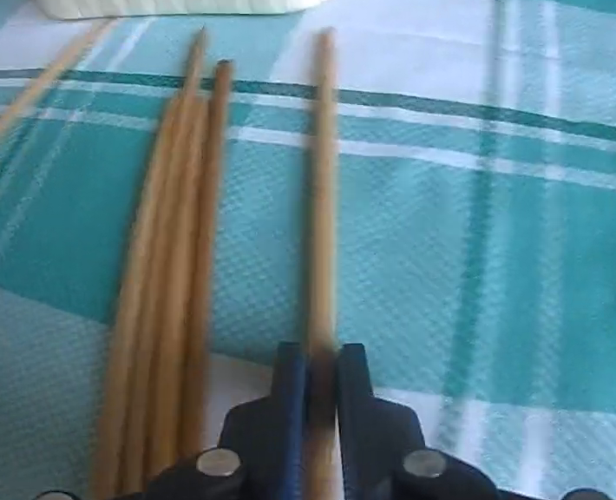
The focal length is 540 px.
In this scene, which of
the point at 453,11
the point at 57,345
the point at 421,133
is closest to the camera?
the point at 57,345

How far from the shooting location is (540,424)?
0.114 metres

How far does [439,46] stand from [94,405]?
6.54 inches

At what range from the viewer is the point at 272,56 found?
0.620 feet

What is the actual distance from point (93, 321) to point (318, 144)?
0.282 ft

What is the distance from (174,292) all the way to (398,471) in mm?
83

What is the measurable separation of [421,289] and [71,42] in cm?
18.9

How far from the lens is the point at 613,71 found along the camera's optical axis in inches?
6.64

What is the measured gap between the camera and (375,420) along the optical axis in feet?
0.305

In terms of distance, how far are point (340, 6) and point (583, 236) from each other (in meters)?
0.133

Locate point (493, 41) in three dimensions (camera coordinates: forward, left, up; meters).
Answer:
(0.182, -0.070, 0.078)

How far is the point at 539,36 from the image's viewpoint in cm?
18.2

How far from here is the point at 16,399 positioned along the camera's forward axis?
5.15 inches

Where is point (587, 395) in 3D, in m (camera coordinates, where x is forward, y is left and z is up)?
(0.115, -0.069, -0.037)

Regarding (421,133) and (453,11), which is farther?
(453,11)

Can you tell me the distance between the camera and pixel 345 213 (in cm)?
15.1

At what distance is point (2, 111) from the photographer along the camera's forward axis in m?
0.196

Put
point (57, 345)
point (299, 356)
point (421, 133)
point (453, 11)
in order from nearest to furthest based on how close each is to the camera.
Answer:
point (299, 356) < point (57, 345) < point (421, 133) < point (453, 11)

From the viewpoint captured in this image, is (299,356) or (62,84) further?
(62,84)

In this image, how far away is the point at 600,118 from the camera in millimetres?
158

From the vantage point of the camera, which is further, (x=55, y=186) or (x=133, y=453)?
(x=55, y=186)

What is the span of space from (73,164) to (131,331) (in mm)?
73

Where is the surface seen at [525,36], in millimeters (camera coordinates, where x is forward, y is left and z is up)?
(182, -84, 82)
